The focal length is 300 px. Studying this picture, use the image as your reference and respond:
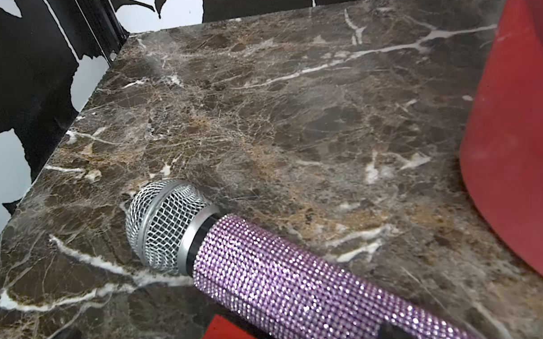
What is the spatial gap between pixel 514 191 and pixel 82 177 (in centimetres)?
28.2

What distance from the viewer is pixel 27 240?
201 millimetres

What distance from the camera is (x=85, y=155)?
0.830 ft

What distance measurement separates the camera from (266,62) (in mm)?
313

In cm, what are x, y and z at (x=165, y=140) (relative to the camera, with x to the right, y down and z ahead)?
(-9.5, -2.4, 25.6)

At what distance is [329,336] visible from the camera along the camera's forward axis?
12.2 cm

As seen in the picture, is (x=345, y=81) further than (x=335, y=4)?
No

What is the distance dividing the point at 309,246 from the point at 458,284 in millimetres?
73

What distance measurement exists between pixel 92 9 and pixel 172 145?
28.4 cm

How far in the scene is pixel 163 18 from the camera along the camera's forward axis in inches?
16.31

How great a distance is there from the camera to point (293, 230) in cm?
19.1

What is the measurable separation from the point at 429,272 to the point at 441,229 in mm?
27

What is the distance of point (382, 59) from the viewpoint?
0.29 meters

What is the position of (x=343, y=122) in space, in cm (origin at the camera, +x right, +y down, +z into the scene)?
(5.3, -3.4, 24.7)

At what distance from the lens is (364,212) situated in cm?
19.7

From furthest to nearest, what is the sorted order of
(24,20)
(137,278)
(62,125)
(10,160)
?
(62,125) → (24,20) → (10,160) → (137,278)

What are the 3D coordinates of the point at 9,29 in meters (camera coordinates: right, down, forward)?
(-0.276, -0.139, 0.277)

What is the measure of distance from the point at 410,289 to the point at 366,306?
53mm

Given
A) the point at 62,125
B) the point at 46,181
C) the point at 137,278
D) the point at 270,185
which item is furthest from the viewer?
the point at 62,125

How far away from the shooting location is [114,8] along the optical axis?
0.41 m

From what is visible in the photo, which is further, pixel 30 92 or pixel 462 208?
pixel 30 92

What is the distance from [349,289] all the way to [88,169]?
22.5 centimetres

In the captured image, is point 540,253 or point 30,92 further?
point 30,92
